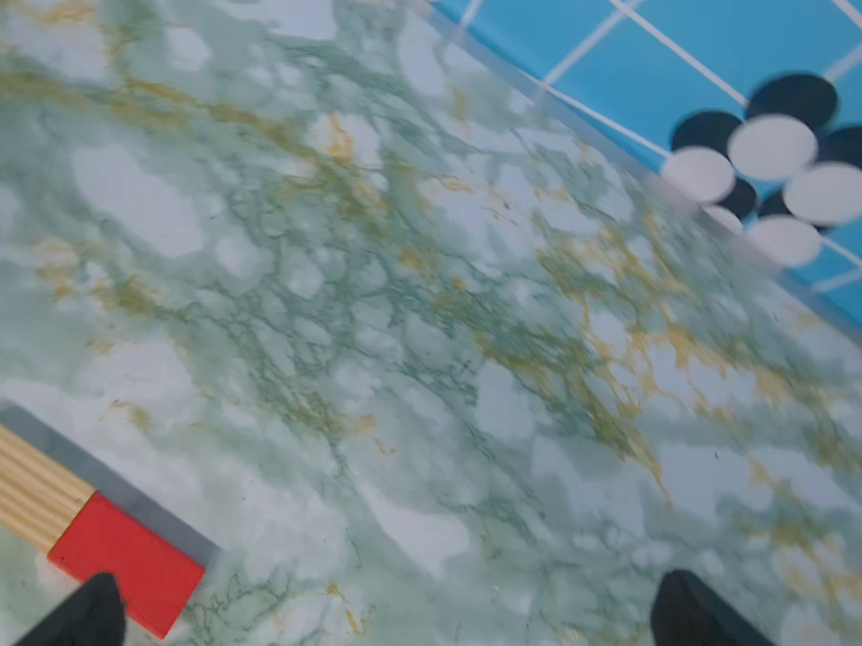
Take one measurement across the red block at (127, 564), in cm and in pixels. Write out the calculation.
Physical size: about 6.0 cm
Opposite edges: (71, 524), (185, 606)
Apparent size = sqrt((185 - 71)^2 + (606 - 524)^2) = 140 px
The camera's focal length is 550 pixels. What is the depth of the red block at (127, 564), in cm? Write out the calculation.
Distance from the camera = focal length * physical size / apparent size = 550 * 6.0 / 140 = 23.6 cm
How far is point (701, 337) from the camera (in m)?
0.409
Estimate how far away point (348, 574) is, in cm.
28.0
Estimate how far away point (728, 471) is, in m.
0.375
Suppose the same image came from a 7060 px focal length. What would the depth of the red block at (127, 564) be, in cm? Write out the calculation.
Distance from the camera = focal length * physical size / apparent size = 7060 * 6.0 / 140 = 302.6 cm
